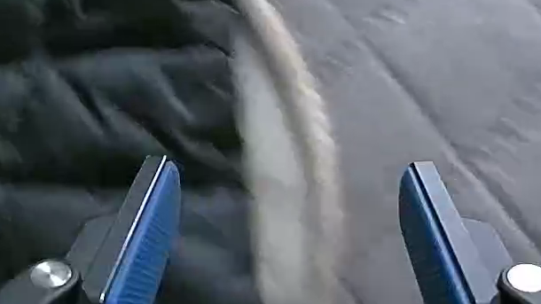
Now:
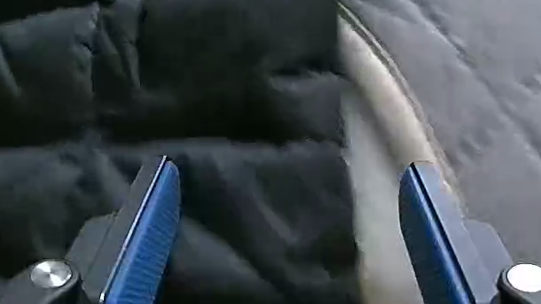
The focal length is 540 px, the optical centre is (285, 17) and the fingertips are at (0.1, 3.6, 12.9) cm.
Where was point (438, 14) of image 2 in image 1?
out of view
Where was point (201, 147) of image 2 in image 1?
[123, 54]
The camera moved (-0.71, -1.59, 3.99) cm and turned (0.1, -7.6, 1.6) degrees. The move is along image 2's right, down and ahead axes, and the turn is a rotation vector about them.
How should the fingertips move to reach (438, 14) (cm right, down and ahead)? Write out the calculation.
In image 1: out of view, so can't triangulate
Depth ≈ 13.5 cm
Right of the camera = (x - centre x) · depth / focal length = (438 - 285) · 13.5 / 540 = 3.8 cm
Down from the camera = (y - centre y) · depth / focal length = (14 - 17) · 13.5 / 540 = -0.1 cm
Offset = (right, down, depth) - fingertips = (3.8, -0.1, 13.5) - (0.1, 3.6, 12.9) = (3.7, -3.7, 0.6) cm
If I closed now, would that point be between the fingertips? no
